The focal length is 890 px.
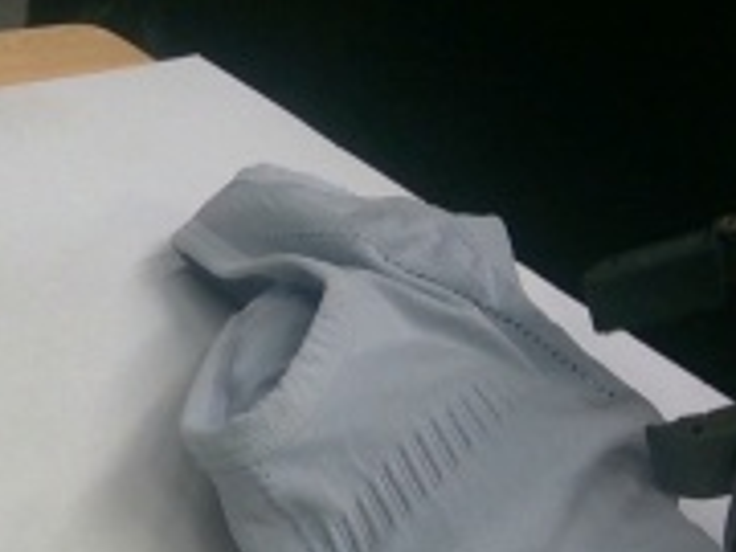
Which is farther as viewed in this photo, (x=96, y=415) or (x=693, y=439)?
(x=96, y=415)

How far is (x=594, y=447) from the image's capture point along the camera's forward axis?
0.281 m

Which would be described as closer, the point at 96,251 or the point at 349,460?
the point at 349,460

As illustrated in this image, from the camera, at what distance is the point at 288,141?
21.77 inches

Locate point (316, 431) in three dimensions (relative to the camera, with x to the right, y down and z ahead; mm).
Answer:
(-16, 46, 259)

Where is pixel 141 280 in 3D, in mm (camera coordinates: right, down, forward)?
(-101, 2, 384)

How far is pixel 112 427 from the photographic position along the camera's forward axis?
307 mm

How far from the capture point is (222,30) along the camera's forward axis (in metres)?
1.255

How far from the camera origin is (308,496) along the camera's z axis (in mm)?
246

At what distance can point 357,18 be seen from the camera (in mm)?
1024

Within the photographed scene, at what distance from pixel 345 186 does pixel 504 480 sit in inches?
11.58

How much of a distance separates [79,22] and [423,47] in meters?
0.798

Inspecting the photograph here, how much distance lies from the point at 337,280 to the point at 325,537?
92 millimetres

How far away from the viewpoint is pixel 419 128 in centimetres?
95.6

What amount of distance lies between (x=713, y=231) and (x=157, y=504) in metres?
0.200

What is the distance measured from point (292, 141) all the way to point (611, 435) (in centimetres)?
32.3

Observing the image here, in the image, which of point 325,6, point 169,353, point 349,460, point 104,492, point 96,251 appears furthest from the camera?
point 325,6

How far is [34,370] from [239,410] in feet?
0.295

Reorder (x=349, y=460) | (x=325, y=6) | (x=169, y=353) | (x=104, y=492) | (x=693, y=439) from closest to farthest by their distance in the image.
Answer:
(x=693, y=439), (x=349, y=460), (x=104, y=492), (x=169, y=353), (x=325, y=6)

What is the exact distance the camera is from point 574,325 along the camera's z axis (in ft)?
1.644

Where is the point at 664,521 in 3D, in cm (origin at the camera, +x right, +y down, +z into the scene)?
(8.7, 7.4, 27.9)

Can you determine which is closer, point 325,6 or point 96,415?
point 96,415

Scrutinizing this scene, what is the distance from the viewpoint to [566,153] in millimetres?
825
